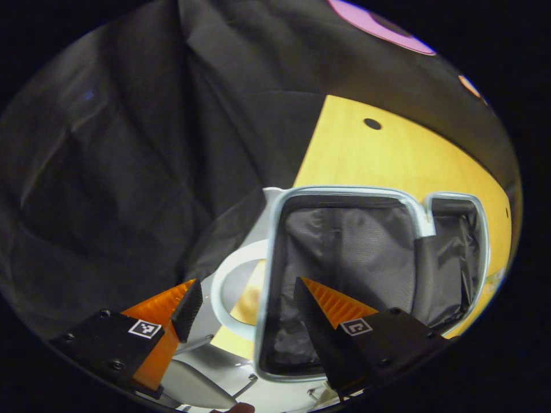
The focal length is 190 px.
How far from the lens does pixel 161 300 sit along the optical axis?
0.277 ft

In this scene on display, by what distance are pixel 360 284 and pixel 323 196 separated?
0.147m

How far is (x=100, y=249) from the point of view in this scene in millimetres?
322

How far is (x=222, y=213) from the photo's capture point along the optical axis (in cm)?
88.3

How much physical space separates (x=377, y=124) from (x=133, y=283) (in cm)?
103.6

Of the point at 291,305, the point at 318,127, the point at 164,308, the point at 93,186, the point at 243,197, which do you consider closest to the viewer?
the point at 164,308

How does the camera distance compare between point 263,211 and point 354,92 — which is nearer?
point 354,92

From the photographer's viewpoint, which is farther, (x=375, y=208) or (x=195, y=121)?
(x=195, y=121)

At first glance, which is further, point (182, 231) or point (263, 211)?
point (263, 211)

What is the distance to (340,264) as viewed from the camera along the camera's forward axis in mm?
224

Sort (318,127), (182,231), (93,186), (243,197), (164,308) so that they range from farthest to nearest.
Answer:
(243,197), (182,231), (318,127), (93,186), (164,308)

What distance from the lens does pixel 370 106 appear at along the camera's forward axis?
471 mm

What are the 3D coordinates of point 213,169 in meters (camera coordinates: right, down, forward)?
(-0.242, -0.168, 0.681)

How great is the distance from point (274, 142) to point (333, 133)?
43.1cm

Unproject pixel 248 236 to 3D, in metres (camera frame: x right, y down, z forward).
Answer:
(-0.154, 0.193, 1.032)

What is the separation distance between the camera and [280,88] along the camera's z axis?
1.699 feet

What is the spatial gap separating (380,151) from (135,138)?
0.588 m

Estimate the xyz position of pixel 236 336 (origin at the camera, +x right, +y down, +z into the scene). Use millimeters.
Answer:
(-47, 212, 197)

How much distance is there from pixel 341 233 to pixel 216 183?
617 mm

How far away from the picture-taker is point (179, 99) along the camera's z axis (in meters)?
0.382

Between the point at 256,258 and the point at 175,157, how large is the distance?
44.7cm

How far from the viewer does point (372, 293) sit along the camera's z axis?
0.646ft

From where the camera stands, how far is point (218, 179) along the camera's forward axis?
28.98 inches
